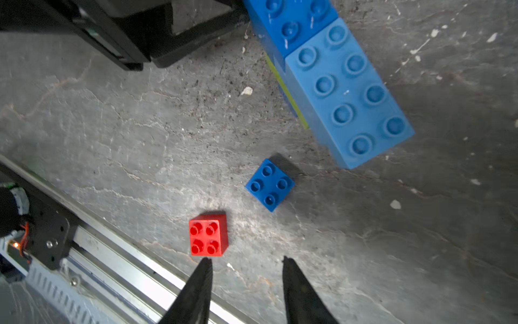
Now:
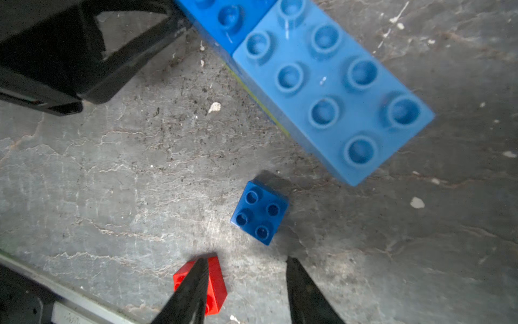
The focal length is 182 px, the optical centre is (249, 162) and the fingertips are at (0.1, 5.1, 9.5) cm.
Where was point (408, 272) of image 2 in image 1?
[376, 255]
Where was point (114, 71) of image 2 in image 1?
[183, 45]
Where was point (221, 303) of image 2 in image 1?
[223, 252]
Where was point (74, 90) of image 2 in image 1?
[150, 53]
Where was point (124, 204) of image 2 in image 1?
[153, 157]
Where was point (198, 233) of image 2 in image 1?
[213, 193]
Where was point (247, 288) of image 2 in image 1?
[245, 244]
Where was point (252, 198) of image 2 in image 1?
[267, 172]
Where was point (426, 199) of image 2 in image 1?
[403, 203]
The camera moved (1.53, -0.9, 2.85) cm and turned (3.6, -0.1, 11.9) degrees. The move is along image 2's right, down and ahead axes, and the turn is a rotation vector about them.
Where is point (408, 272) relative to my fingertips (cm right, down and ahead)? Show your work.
Same point in image 1: (376, 255)
Lens distortion: small
Without the rotation = (376, 255) rotated by (-3.6, 0.1, -11.9) degrees = (399, 240)
Shift in y = 240 - 272 = -32 px
Pixels from centre = 240 - 162 = 78 px
Depth = (focal length * move down - pixels from centre * move ahead) / shift = (182 * (-0.9) - 78 * 2.85) / (-32) = (-163.8 - 222.3) / (-32) = -386.1 / (-32) = 12.1 cm
Right of the camera ~ 10.6 cm
Down from the camera ~ 6.8 cm
From the fingertips = (right, down, depth) - fingertips = (10.6, 6.8, 12.1) - (0.1, 5.1, 9.5) = (10.5, 1.7, 2.6) cm
Between the fingers? no
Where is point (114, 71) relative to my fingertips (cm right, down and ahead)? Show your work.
Same point in image 1: (183, 45)
Lens distortion: small
Without the rotation = (183, 45) rotated by (-3.6, 0.1, -11.9) degrees = (165, 76)
Shift in x = 165 - 114 = 51 px
Pixels from centre = 165 - 249 = -84 px
Depth = (focal length * move right - pixels from centre * move ahead) / shift = (182 * 1.53 - (-84) * 2.85) / 51 = (278.46 - (-239.4)) / 51 = 517.86 / 51 = 10.2 cm
Right of the camera ~ -7.6 cm
Down from the camera ~ -4.7 cm
From the fingertips = (right, down, depth) - fingertips = (-7.6, -4.7, 10.2) - (0.1, 5.1, 9.5) = (-7.7, -9.8, 0.7) cm
Between the fingers? no
